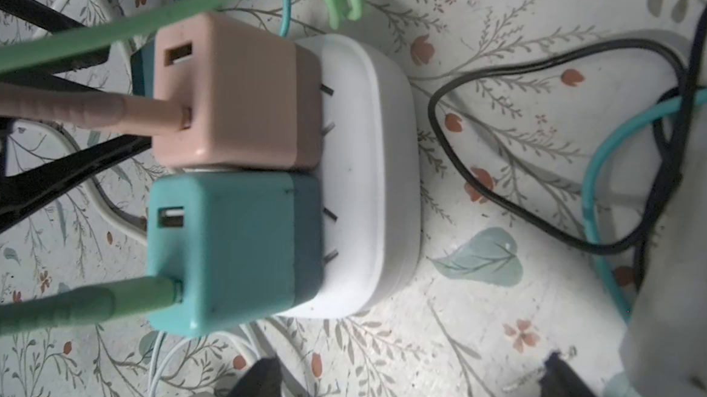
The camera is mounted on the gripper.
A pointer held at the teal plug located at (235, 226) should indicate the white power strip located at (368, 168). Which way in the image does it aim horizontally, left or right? right
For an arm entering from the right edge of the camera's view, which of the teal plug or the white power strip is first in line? the white power strip
